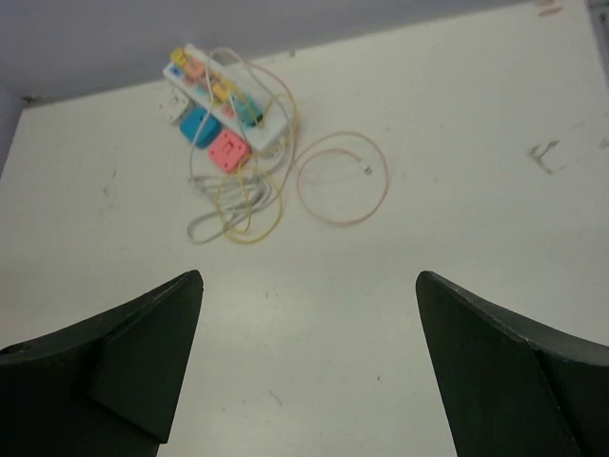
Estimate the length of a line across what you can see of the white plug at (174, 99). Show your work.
Physical span ≈ 5.5 cm
Edge pixels: (162, 114), (182, 92)
Span in the image = sqrt((182 - 162)^2 + (114 - 92)^2) = 30 px
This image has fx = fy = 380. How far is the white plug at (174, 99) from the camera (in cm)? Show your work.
Depth = focal length * physical span / span in the image = 380 * 5.5 / 30 = 69.7 cm
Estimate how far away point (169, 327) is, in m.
0.117
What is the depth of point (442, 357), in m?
0.121
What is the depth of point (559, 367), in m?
0.064
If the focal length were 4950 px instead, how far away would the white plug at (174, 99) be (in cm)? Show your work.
Depth = focal length * physical span / span in the image = 4950 * 5.5 / 30 = 907.5 cm
